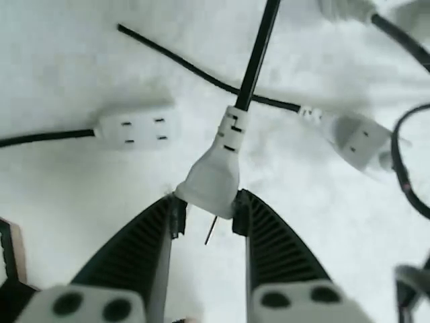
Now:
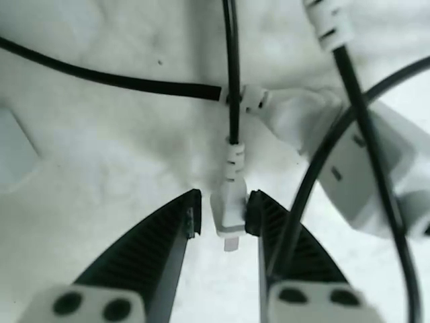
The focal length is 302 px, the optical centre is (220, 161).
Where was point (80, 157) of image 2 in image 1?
[206, 139]
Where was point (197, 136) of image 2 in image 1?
[280, 134]
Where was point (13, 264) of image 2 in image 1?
[122, 216]
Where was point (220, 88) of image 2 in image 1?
[302, 107]
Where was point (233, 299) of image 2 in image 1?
hidden
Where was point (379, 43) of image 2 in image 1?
[386, 94]
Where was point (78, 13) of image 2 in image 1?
[235, 58]
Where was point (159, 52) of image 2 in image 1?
[272, 84]
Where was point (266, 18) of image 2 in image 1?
[332, 74]
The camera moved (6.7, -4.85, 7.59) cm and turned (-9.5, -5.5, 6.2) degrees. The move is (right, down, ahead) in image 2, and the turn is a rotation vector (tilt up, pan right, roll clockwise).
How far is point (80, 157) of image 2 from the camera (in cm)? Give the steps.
In image 1: (206, 139)
Lens distortion: small
Corrected for the turn = (206, 139) rotated by (9.5, 5.5, -6.2) degrees = (230, 88)
Parallax in x = 230 - 80 = 150 px
Pixels from centre = 230 - 220 = 10 px
Depth = (focal length * move right - pixels from centre * move ahead) / parallax = (302 * 6.7 - 10 * 7.59) / 150 = (2023.4 - 75.9) / 150 = 1947.5 / 150 = 13.0 cm
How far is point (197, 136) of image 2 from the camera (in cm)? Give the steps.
In image 1: (280, 134)
Lens distortion: small
Corrected for the turn = (280, 134) rotated by (9.5, 5.5, -6.2) degrees = (307, 73)
Parallax in x = 307 - 197 = 110 px
Pixels from centre = 307 - 220 = 87 px
Depth = (focal length * move right - pixels from centre * move ahead) / parallax = (302 * 6.7 - 87 * 7.59) / 110 = (2023.4 - 660.33) / 110 = 1363.07 / 110 = 12.4 cm
